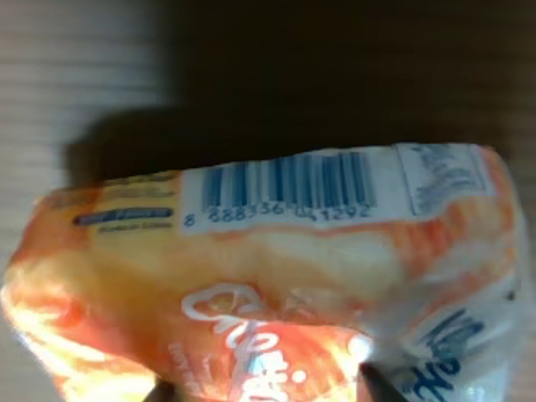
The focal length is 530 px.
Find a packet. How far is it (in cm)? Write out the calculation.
Position in the image: (232, 278)
Endpoints: (9, 318), (533, 295)
Span in pixels = √((533 - 9)² + (318 - 295)²) = 525 px
True span ≈ 8.1 cm
Distance = focal length × true span / span in pixels = 530 × 8.1 / 525 = 8.2 cm
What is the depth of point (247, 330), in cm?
7.9
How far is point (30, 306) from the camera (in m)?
0.079
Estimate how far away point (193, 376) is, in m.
0.085
